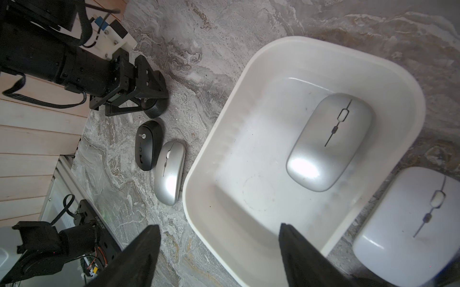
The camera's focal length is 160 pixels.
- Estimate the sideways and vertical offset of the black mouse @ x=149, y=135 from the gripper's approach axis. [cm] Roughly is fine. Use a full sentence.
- To center the black mouse @ x=149, y=135 on the tool axis, the gripper moves 14cm left and 4cm down.
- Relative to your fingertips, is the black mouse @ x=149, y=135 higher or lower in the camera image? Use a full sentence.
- The black mouse @ x=149, y=135 is higher in the camera image.
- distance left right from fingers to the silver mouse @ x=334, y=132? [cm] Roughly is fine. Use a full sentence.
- The arm's lateral step to align the jaws with the silver mouse @ x=334, y=132 is 13cm right.
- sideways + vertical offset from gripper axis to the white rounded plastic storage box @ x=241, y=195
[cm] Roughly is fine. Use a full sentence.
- Aligning the claw with the white rounded plastic storage box @ x=241, y=195 in the gripper's own frame takes 3cm right and 9cm down.
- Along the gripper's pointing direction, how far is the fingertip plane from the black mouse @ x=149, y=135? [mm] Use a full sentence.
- For the fingertips to be even with the black mouse @ x=149, y=135, the arm must advance 221mm.
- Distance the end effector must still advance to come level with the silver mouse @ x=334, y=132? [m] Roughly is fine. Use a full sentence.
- Counting only the direction the gripper points, the silver mouse @ x=334, y=132 is ahead of the jaw tips by 0.11m.
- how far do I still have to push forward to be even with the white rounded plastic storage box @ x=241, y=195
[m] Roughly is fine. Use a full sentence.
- Measured along the approach axis, the fingertips are short of the white rounded plastic storage box @ x=241, y=195 by 0.12m.
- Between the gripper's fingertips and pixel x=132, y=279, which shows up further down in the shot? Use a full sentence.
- In the shot, pixel x=132, y=279 appears further down.
